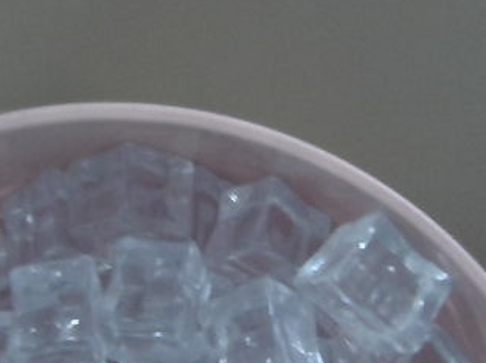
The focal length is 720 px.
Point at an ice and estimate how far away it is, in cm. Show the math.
Position in the image: (368, 280)
Edge pixels: (328, 240), (427, 334)
Apparent size = sqrt((427 - 328)^2 + (334 - 240)^2) = 137 px
Real size ≈ 2.9 cm
Distance from the camera = focal length * real size / apparent size = 720 * 2.9 / 137 = 15.2 cm
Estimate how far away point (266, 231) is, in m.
0.171
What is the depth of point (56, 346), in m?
0.166
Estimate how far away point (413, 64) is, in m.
0.248
